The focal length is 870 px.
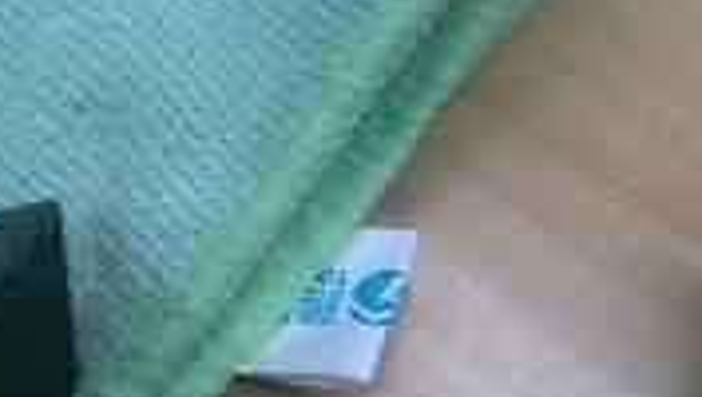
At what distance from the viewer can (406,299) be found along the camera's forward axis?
10.7cm

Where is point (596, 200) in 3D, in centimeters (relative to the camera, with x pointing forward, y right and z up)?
(11.3, 3.2, 0.0)

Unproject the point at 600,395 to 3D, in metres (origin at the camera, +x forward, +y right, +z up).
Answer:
(0.102, 0.029, -0.023)

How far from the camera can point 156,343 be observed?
8.7cm

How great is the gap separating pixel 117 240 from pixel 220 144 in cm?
1.5

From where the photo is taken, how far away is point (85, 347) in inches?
3.49

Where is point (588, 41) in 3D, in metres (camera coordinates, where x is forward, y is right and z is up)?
(0.124, 0.034, 0.022)

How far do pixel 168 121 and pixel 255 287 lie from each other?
20mm

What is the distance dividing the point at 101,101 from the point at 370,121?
3.0 centimetres

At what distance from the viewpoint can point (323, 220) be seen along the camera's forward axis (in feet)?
0.31

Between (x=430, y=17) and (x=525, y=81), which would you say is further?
(x=525, y=81)

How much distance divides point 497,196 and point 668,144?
0.081 ft

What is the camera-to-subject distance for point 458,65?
0.10 m

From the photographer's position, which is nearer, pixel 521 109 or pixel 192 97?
pixel 192 97

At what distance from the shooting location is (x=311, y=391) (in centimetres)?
10.3

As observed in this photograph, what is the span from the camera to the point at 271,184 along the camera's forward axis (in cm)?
8.8

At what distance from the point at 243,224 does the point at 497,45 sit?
0.05 meters

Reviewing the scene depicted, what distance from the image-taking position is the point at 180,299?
8.7 cm

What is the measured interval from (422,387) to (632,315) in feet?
0.09

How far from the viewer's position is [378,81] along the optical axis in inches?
3.51

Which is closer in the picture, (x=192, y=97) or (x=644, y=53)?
(x=192, y=97)
